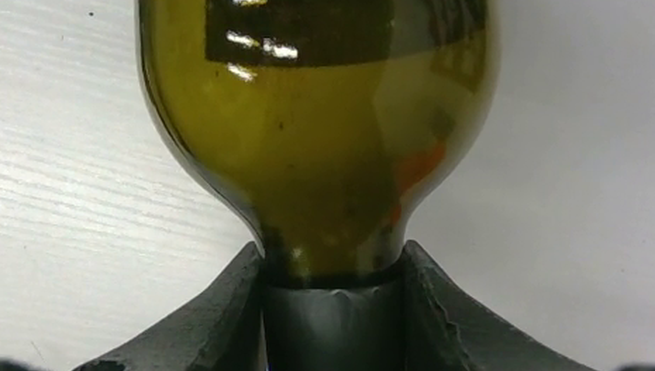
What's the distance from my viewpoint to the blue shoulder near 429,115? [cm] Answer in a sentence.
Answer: I'd need a view that shows the blue shoulder, and this one doesn't.
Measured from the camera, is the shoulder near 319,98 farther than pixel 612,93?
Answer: No
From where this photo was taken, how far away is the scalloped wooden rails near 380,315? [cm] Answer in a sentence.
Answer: No scalloped wooden rails in view, so I can't say.
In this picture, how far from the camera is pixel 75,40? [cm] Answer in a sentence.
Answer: Measured from the camera, pixel 75,40 is 20.6 cm away.
